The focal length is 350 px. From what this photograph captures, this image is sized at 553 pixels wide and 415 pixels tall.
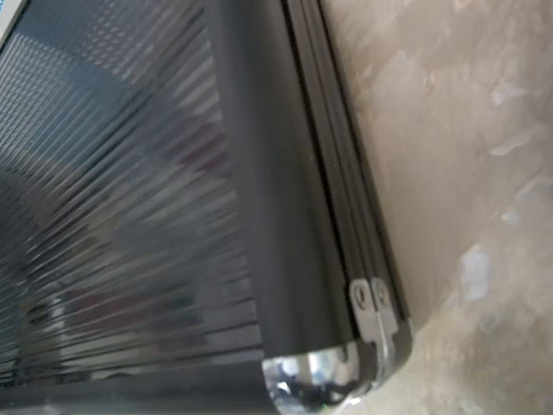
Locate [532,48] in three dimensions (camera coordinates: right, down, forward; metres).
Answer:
(0.075, -0.043, 0.116)

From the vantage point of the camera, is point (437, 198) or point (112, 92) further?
point (112, 92)

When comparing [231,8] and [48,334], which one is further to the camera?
[48,334]

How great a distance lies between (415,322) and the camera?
0.124 metres

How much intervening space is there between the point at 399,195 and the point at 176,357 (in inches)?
3.62

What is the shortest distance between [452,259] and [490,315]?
0.019 metres

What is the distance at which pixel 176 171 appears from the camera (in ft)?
0.388

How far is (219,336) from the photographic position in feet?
0.310

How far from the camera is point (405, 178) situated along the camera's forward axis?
13.2cm

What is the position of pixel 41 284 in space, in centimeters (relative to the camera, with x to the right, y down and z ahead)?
(-12.0, 3.7, 17.0)

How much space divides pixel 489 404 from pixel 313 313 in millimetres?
71

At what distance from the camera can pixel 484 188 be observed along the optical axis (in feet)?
0.387

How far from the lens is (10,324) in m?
0.191

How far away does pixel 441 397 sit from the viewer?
117 millimetres

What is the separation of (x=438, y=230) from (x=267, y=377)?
0.076 m

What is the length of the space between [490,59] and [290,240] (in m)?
0.088

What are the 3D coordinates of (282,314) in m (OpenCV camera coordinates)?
(0.001, 0.024, 0.083)

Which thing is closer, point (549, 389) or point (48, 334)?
point (549, 389)

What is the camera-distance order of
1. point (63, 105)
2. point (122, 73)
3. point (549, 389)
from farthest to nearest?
point (63, 105)
point (122, 73)
point (549, 389)

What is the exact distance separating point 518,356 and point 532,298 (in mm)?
16

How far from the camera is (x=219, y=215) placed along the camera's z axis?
0.102 meters

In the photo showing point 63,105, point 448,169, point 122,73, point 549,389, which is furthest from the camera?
point 63,105

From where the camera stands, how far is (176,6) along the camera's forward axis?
5.02 inches
